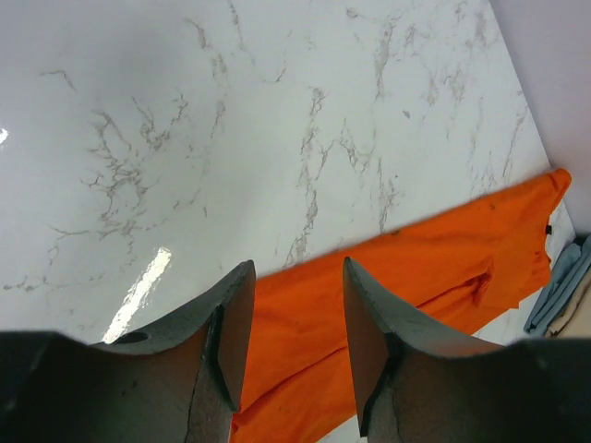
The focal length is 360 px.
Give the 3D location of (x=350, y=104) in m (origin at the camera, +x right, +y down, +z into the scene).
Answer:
(0.043, -0.103, 0.316)

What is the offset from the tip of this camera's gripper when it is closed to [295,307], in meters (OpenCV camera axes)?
(-0.003, 0.058, 0.176)

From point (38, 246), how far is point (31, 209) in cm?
2.2

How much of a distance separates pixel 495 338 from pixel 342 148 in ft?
1.629

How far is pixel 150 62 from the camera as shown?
0.220 m

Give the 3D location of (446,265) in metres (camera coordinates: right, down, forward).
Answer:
(0.180, 0.053, 0.446)

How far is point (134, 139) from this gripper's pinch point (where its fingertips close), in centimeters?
14.5

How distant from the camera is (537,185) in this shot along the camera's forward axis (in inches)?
21.30

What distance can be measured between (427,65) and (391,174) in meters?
0.115

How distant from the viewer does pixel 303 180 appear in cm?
30.6

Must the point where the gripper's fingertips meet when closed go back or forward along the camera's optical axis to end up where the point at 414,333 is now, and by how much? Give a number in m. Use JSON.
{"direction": "back", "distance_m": 0.074}

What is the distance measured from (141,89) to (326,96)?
0.474 feet

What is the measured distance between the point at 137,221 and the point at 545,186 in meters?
0.577

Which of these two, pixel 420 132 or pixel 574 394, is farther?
pixel 420 132

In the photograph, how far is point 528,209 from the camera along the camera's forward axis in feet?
1.775

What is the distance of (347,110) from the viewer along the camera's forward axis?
316mm

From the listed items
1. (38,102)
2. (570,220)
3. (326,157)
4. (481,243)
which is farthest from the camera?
(570,220)

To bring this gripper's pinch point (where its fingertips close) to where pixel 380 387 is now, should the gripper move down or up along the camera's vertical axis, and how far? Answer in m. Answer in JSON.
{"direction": "down", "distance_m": 0.018}

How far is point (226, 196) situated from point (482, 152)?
349 mm

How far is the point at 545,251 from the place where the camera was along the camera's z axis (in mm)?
636

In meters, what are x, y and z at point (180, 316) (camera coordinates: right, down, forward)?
(-0.029, 0.023, 0.088)

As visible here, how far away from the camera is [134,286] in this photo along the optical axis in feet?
0.806

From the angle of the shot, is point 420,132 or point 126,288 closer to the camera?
point 126,288

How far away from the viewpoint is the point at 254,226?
0.289 metres

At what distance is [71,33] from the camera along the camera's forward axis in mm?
195

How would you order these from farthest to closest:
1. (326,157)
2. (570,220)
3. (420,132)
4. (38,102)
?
1. (570,220)
2. (420,132)
3. (326,157)
4. (38,102)

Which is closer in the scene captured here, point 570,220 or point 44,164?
point 44,164
